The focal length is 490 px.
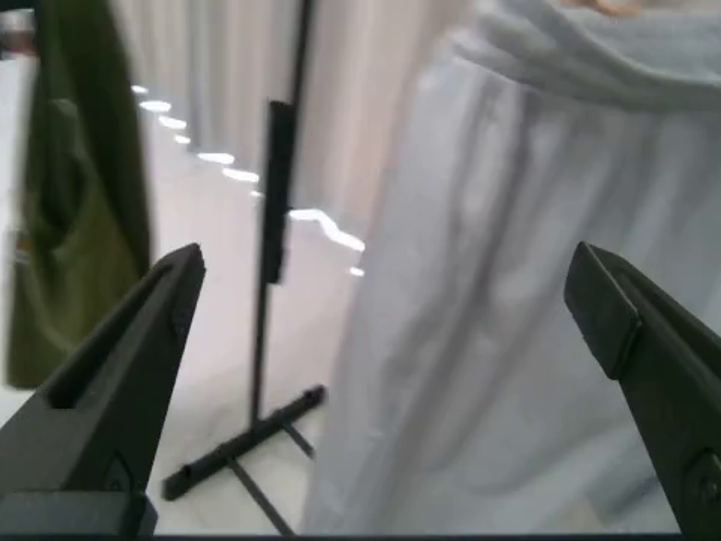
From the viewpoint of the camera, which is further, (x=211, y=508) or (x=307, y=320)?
(x=307, y=320)

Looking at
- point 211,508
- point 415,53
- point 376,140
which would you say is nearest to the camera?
point 211,508

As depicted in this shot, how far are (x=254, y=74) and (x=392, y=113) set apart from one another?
58.0 cm

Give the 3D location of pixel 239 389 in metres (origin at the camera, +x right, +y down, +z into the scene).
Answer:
(-0.287, 0.283, 1.147)

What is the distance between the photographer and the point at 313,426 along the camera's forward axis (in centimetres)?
111.7

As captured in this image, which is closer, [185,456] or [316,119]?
[185,456]

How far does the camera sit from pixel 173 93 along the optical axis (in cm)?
202.8

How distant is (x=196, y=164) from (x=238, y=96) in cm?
32.9

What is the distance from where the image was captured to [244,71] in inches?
65.70

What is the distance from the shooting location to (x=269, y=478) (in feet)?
3.279

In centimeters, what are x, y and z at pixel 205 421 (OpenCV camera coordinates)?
(-34.4, 33.4, 106.8)

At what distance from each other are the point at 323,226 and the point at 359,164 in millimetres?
284

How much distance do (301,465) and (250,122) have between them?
1214mm

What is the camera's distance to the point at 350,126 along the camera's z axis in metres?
1.494

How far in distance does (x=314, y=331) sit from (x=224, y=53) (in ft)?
3.468

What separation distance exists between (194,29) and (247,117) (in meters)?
0.376

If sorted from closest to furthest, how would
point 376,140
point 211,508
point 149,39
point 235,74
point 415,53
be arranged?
point 211,508 < point 415,53 < point 376,140 < point 235,74 < point 149,39

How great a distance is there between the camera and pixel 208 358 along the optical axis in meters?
1.198

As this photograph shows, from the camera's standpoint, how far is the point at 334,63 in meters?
1.445

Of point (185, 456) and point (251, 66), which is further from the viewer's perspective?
point (251, 66)

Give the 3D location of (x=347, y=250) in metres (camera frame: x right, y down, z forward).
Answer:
(-0.044, -0.067, 1.639)

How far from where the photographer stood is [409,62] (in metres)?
1.237

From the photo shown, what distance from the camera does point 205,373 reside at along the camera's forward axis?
3.821ft
